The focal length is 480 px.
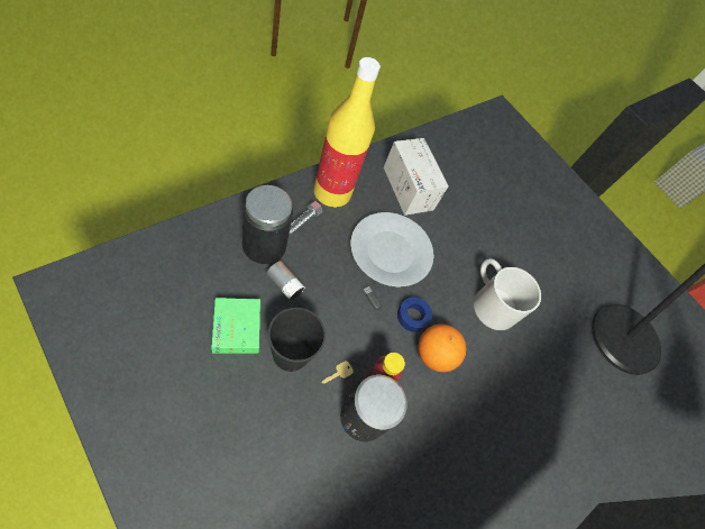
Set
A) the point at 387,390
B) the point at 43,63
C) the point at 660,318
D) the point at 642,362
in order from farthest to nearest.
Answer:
the point at 43,63 → the point at 660,318 → the point at 642,362 → the point at 387,390

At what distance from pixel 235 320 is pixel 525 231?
2.033ft

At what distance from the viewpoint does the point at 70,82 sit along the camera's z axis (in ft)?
6.818

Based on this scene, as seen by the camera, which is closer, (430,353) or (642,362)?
(430,353)

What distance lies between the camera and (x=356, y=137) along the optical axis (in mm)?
774

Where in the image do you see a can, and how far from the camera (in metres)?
[373, 408], 0.653 metres

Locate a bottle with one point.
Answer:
(347, 139)

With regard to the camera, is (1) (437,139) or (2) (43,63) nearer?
(1) (437,139)

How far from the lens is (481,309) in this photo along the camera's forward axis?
0.871 m

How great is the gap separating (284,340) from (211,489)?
0.234 meters

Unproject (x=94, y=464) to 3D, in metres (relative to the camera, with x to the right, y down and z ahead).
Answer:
(-0.345, 0.267, 0.648)

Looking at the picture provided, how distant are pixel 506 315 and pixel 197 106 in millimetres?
1829

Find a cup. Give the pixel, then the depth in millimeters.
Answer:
(295, 338), 788 millimeters

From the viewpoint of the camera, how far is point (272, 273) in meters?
0.810

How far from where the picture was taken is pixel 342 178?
0.858 meters

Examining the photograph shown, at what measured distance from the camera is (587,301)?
0.957 metres

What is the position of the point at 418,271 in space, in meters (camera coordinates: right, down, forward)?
(0.121, 0.012, 0.891)

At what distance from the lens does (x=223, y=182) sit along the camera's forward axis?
2.002 metres

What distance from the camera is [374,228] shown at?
36.22 inches

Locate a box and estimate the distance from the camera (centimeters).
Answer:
(236, 326), 75.3 centimeters

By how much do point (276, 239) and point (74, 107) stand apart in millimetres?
1738
